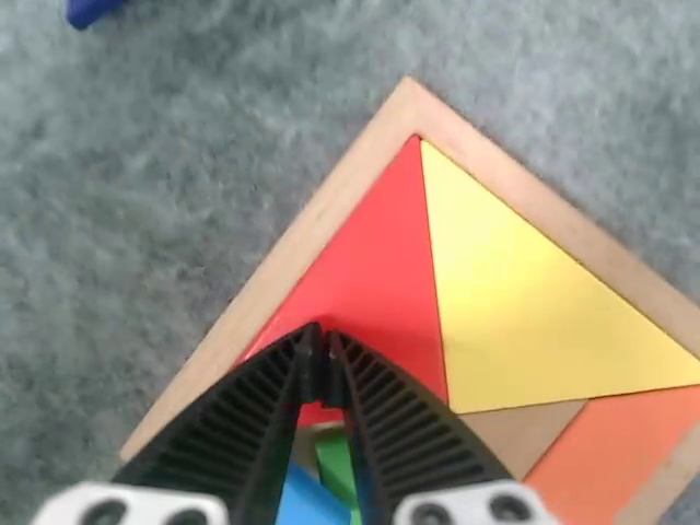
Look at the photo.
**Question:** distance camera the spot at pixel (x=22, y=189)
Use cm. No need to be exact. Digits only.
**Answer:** 13

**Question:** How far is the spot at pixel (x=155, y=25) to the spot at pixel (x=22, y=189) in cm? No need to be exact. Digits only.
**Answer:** 5

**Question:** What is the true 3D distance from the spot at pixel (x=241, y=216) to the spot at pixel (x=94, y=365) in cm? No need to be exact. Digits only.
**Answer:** 6

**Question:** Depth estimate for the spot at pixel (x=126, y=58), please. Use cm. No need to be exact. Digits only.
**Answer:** 13

